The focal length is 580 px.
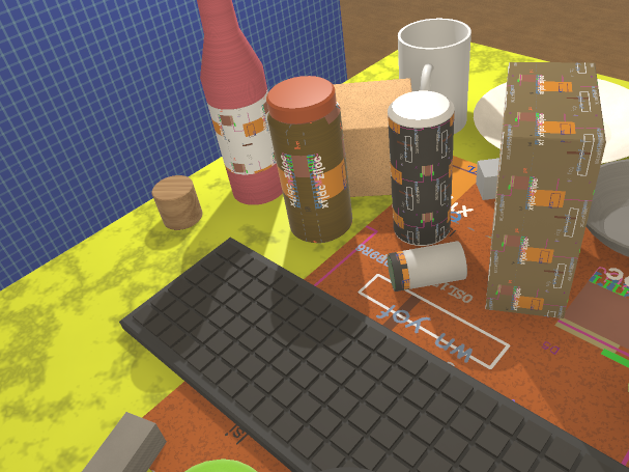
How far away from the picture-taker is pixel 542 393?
410 millimetres

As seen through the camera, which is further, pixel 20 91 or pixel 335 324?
pixel 20 91

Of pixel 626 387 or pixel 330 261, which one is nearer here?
pixel 626 387

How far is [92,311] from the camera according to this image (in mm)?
532

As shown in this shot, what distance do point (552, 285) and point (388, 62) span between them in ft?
1.60

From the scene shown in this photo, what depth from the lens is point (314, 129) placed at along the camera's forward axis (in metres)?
0.47

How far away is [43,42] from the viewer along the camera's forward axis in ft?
2.26

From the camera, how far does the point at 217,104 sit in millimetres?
543

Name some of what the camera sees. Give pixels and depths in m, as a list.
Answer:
- mug [437, 61]: 0.605 m
- jar [310, 157]: 0.488 m
- keyboard [347, 385]: 0.419 m

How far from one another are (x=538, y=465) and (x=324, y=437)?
137 millimetres

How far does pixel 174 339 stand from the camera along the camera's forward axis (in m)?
0.47

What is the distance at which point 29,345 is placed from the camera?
51.1 centimetres

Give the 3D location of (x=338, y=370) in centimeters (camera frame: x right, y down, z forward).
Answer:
(1.8, 10.0, 43.0)

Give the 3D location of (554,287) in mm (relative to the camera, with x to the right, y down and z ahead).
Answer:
(181, 39, 435)

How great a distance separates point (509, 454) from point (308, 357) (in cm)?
15.8

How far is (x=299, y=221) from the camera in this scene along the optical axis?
54.1cm

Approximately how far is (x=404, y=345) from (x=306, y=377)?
79mm

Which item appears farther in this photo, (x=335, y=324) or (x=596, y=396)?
(x=335, y=324)
